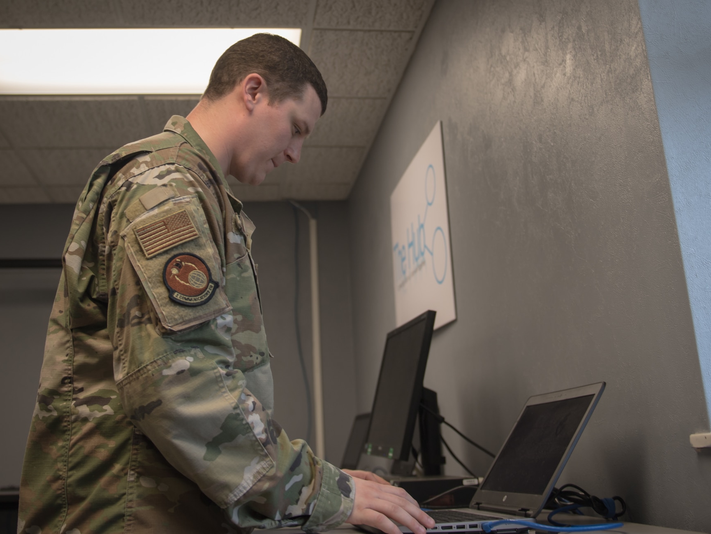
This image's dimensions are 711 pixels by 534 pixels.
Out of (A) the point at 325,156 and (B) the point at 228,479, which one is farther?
(A) the point at 325,156

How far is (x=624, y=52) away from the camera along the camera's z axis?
46.4 inches

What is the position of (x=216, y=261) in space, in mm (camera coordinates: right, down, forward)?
(-171, -7, 811)

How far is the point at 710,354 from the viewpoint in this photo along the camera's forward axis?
0.99 m

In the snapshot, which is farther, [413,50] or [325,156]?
[325,156]

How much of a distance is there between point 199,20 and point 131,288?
1.91 m

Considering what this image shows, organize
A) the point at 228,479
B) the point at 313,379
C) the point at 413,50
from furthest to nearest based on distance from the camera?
the point at 313,379 → the point at 413,50 → the point at 228,479

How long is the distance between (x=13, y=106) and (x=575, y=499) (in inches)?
111

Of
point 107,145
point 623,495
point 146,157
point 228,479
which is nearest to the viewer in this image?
point 228,479

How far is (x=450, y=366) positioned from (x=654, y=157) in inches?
49.4

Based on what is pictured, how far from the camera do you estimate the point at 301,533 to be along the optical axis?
1.14 meters

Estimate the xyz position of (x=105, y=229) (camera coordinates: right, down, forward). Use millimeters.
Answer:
(-331, -50, 870)

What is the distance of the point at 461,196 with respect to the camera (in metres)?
2.04

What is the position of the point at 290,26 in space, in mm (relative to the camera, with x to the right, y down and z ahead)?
(-244, -901, 2460)

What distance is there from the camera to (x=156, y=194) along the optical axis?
82 cm

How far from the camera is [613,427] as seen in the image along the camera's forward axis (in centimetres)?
123

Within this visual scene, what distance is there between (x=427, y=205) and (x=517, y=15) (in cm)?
86

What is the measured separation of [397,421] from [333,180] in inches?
94.4

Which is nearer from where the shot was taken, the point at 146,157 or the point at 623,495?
the point at 146,157

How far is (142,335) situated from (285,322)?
335cm

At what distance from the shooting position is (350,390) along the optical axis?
4.02 meters

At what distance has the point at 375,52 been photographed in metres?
2.64

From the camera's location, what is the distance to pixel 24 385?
3.84 metres
